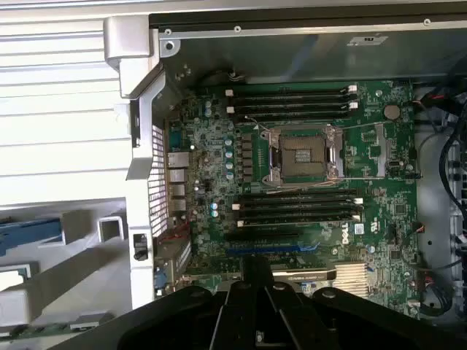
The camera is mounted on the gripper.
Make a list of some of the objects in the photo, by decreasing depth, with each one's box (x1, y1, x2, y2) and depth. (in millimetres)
1. metal side panel: [0, 20, 131, 210]; 373 mm
2. green computer motherboard: [168, 81, 420, 317]; 357 mm
3. black cable: [420, 282, 452, 317]; 354 mm
4. black cable: [439, 102, 467, 222]; 328 mm

